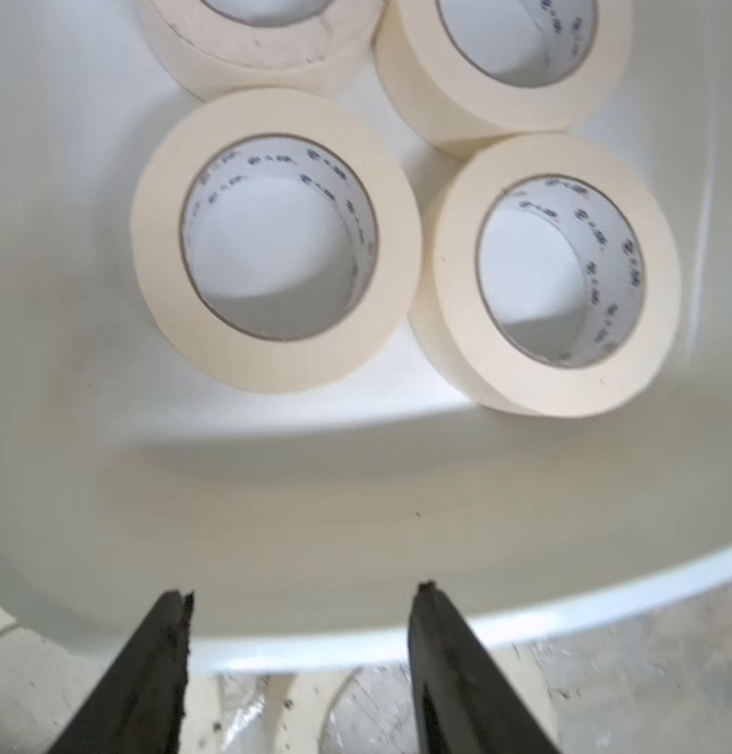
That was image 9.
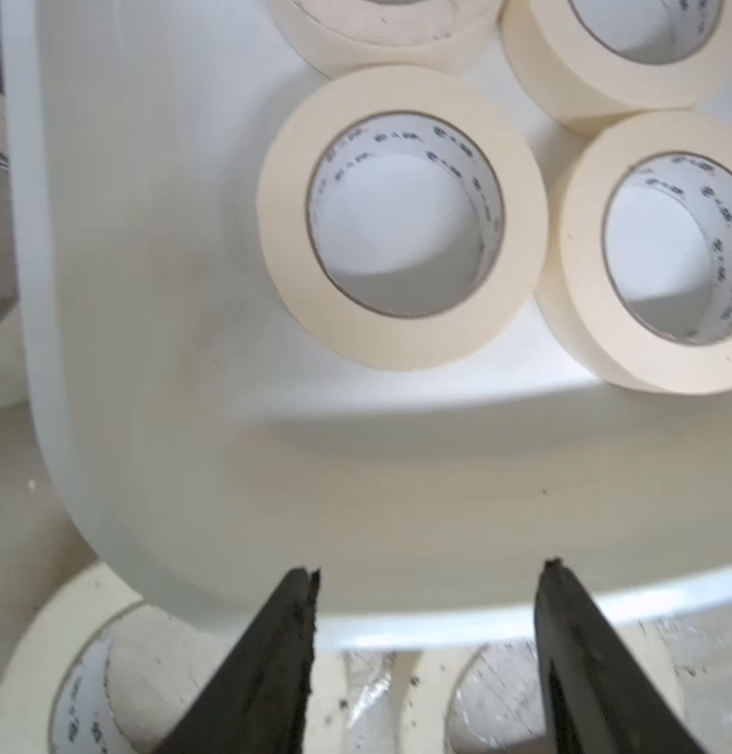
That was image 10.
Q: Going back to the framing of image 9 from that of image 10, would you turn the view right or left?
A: right
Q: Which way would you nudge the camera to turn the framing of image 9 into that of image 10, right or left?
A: left
